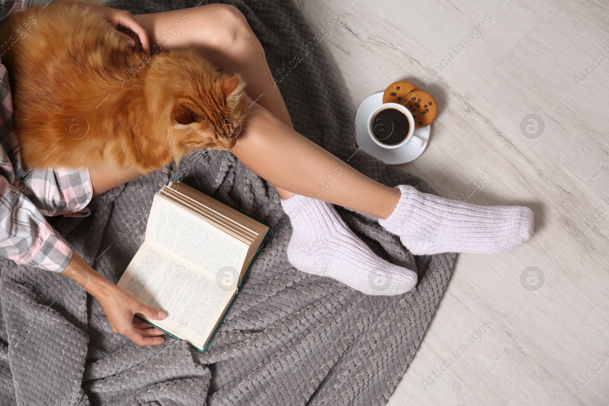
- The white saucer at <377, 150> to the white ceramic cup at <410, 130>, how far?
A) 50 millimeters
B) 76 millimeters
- B
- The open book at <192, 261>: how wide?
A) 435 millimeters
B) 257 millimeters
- B
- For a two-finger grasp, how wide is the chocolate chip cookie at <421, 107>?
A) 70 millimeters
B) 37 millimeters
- A
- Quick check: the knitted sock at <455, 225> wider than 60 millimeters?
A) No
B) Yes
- B
